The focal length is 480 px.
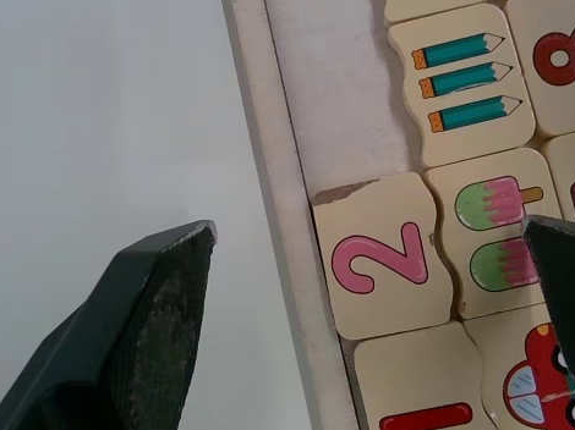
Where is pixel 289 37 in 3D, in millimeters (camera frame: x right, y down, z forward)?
(1, -46, 122)

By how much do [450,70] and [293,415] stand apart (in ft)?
0.31

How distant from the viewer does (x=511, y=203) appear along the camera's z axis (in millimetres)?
109

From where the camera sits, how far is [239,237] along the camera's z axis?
126 mm

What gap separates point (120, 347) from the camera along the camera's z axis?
0.209ft

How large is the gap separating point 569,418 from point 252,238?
0.280ft

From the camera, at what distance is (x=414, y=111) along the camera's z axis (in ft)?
0.37

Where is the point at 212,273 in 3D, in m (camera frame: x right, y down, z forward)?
(-0.019, 0.015, 0.127)

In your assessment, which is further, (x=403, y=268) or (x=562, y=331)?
(x=403, y=268)

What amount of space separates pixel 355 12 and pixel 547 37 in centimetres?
4.7

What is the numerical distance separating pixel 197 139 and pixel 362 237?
0.05 meters

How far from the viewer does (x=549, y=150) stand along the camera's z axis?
0.11 meters

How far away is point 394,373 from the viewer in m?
0.12

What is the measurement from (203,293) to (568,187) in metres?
0.09

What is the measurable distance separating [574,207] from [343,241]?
2.15 inches

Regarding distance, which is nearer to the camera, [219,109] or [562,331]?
[562,331]

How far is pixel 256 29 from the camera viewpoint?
12.4 centimetres

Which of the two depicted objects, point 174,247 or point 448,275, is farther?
point 448,275

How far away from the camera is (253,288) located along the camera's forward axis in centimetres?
12.5

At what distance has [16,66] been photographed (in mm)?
137

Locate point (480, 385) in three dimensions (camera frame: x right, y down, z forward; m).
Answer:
(0.045, 0.040, 0.111)
